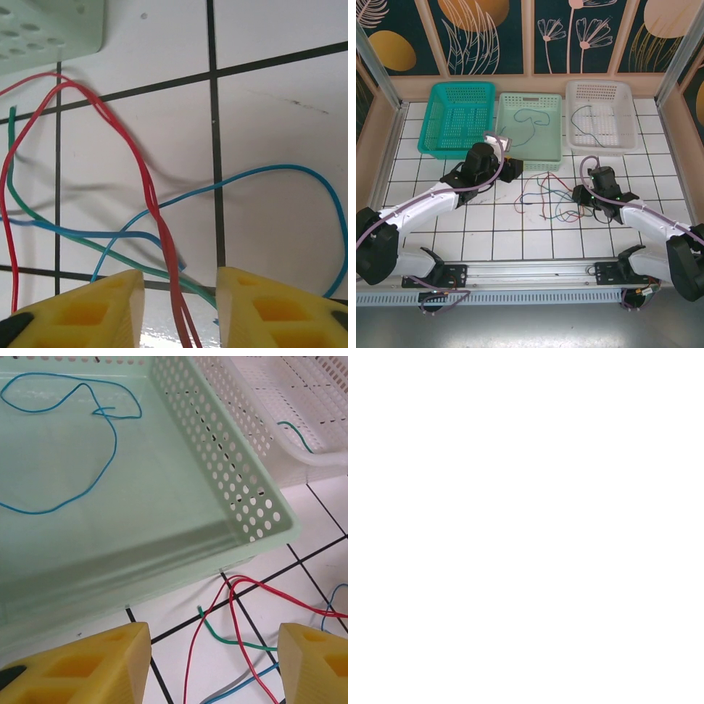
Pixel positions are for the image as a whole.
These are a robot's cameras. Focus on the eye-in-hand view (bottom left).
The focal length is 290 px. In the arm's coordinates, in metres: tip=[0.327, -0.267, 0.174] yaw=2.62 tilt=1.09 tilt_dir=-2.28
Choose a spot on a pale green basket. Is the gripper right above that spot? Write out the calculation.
Pale green basket: pixel (254, 493)
Going straight down, the gripper lands at: (139, 686)
Gap right in the image: about 0.079 m
Gap up in the image: about 0.166 m
Image right, in the arm's axes = (cos(yaw), sin(yaw)) = (cos(2.62), sin(2.62)) = (-0.867, 0.498)
Image up, in the arm's axes = (-sin(yaw), cos(yaw)) = (-0.498, -0.867)
Move = gap right * image right + gap up * image up = 0.079 * (-0.867, 0.498) + 0.166 * (-0.498, -0.867) = (-0.151, -0.105) m
Goal = tip + move = (0.327, -0.267) + (-0.151, -0.105) = (0.176, -0.372) m
Length of the move = sqrt((-0.151)^2 + (-0.105)^2) = 0.184 m
Lined up (within 0.02 m)? 0.184 >= 0.02, so no
